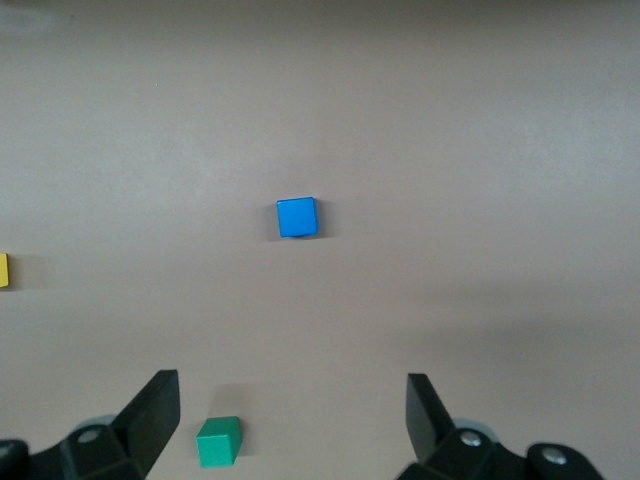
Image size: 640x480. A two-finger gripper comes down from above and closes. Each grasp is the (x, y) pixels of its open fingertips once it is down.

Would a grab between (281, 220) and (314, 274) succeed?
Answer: No

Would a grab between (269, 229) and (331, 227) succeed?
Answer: Yes

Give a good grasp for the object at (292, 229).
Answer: [[273, 219], [325, 214]]

